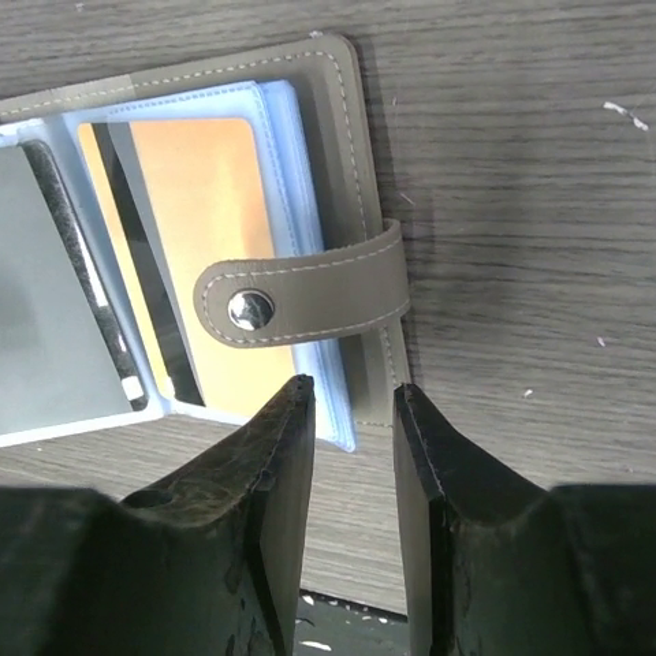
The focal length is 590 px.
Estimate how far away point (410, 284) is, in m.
0.150
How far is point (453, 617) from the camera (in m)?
0.062
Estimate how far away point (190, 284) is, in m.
0.158
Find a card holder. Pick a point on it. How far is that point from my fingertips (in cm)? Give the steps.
Where the fingertips would meet: pixel (352, 397), depth ≈ 14.9 cm
Card holder: pixel (330, 279), depth ≈ 13.0 cm
Forward = object depth − fingertip depth = 13.0 − 14.9 = -1.9 cm
Right of the fingertips ≈ -0.4 cm
Down from the fingertips ≈ -2.8 cm
Straight-line distance = √(forward² + right² + down²) = √((-1.9)² + (-0.4)² + (-2.8)²) = 3.4 cm
